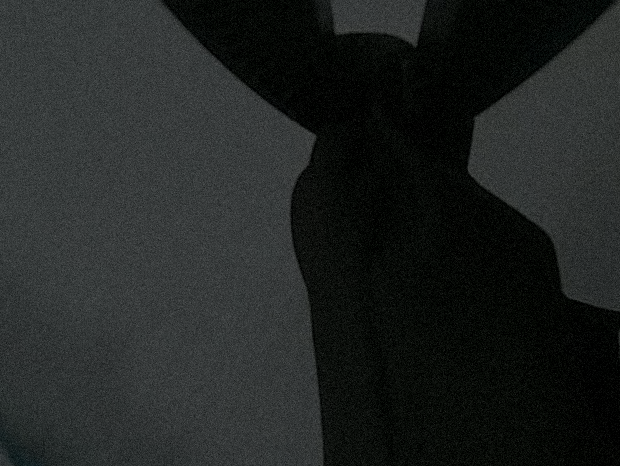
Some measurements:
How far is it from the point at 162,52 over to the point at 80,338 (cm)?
About 11.2 centimetres.
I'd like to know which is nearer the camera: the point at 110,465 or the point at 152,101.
The point at 110,465.
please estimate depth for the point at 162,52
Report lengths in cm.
About 25.3 centimetres.
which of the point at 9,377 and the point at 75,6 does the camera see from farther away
The point at 75,6.
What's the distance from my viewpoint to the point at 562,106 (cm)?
About 21.0 centimetres.
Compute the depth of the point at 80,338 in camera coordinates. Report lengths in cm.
About 22.3 centimetres.
